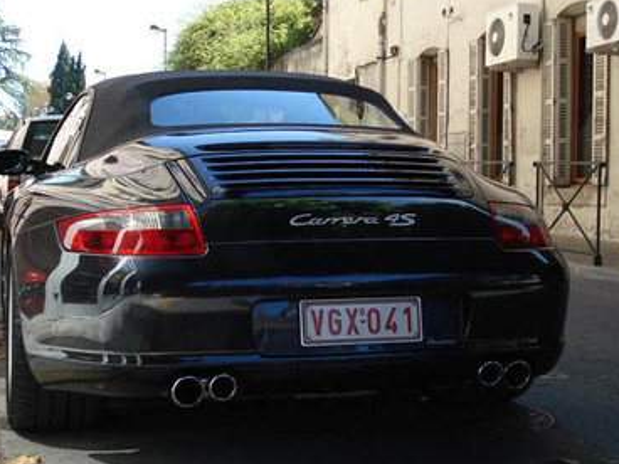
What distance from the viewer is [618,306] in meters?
8.59

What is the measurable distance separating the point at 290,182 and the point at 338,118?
124 cm

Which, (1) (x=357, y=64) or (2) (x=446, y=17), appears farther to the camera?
(1) (x=357, y=64)

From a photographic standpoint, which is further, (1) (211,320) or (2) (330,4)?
(2) (330,4)

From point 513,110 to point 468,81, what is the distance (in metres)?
1.90

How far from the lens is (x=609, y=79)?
15.2 m

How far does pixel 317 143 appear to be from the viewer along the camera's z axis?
159 inches

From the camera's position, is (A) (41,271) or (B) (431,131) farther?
(B) (431,131)

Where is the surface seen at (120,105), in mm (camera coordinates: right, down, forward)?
(-821, -551, 4774)

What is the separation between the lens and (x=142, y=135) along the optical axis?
4507mm

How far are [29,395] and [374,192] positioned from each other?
1597 millimetres

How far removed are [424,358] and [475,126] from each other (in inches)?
629

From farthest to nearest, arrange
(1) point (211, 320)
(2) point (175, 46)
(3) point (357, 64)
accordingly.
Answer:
(2) point (175, 46) → (3) point (357, 64) → (1) point (211, 320)

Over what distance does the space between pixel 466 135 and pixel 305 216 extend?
16404mm

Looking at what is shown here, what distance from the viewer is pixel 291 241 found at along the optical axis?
358cm

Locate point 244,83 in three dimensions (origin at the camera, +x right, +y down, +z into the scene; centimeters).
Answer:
(-30, -69, 510)

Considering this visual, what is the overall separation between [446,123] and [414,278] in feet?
56.7

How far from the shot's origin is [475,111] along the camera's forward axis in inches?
759

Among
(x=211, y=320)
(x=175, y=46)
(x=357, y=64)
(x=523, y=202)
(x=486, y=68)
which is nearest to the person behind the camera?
(x=211, y=320)

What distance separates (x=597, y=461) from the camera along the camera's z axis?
13.4ft

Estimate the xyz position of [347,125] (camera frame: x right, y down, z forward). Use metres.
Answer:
(0.17, -0.47, 4.82)

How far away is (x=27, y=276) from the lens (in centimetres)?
413

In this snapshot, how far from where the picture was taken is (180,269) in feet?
11.5
